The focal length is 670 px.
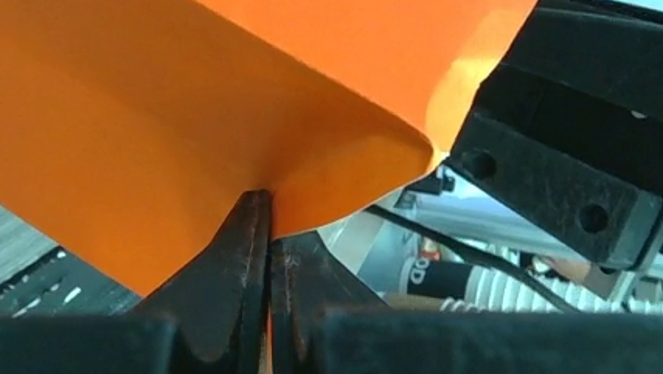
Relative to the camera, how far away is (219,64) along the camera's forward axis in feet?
0.358

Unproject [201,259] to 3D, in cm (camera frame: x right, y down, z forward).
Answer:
(-1.9, 1.1, 9.9)

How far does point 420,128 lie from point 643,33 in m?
0.097

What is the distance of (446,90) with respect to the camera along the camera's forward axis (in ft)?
0.353

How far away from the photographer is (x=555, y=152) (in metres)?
0.184

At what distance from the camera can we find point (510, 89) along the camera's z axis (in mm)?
203

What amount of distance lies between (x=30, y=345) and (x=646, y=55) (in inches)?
6.74

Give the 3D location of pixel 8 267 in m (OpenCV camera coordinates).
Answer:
(-0.182, 0.045, 0.368)

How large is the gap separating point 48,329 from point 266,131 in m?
0.085

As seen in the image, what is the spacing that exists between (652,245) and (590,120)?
37mm

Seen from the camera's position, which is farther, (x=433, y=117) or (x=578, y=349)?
(x=433, y=117)

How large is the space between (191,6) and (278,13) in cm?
1.4

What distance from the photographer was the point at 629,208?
173 millimetres

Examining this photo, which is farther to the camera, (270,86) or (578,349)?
(270,86)

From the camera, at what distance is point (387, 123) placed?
0.105 meters

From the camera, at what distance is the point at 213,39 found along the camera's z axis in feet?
0.347

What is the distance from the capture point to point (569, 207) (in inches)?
7.20

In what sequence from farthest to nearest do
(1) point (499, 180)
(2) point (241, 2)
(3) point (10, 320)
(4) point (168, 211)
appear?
(1) point (499, 180) → (4) point (168, 211) → (2) point (241, 2) → (3) point (10, 320)

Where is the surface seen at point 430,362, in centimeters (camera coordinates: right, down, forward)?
(0.5, 0.8, 3.4)

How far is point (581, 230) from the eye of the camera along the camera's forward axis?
7.14 inches

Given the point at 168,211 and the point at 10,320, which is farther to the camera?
the point at 168,211

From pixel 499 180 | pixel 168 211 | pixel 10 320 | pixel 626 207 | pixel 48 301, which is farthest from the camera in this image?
pixel 48 301

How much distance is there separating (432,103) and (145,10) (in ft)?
0.162
